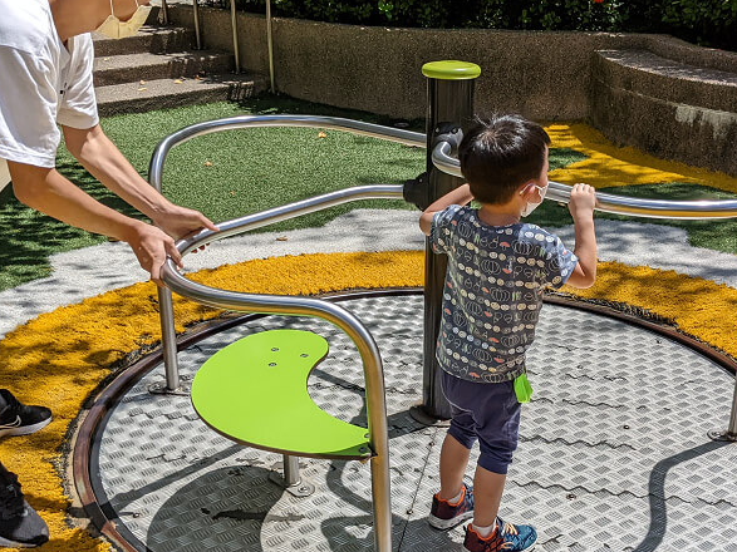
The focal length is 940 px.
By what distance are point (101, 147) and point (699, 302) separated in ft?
9.24

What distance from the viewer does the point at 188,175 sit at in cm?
648

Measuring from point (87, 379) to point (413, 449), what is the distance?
1.37m

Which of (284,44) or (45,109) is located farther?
(284,44)

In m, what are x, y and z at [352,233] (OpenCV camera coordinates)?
(-0.09, -0.24, 5.37)

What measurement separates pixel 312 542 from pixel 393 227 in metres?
2.91

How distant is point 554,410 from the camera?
3.43 metres

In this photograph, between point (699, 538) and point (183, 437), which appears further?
point (183, 437)

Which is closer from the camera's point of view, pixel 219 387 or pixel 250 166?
pixel 219 387

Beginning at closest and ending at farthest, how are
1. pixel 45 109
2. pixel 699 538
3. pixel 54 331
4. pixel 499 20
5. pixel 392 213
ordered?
pixel 45 109, pixel 699 538, pixel 54 331, pixel 392 213, pixel 499 20

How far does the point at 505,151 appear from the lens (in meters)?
2.28

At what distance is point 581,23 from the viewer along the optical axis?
814 cm

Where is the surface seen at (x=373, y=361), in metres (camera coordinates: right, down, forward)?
(0.01, 0.20, 2.22)

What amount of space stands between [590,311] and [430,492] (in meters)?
1.63

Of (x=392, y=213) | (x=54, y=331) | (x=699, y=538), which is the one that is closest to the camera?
(x=699, y=538)

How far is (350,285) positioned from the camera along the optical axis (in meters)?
4.59

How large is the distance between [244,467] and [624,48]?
568 centimetres

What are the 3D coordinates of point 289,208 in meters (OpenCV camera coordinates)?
(-0.25, -0.21, 2.98)

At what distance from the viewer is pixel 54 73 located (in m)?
2.39

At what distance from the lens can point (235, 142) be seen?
731 centimetres

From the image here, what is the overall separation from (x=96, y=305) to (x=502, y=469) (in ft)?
8.17

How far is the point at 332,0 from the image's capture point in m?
8.43

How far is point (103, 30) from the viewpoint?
8832 millimetres
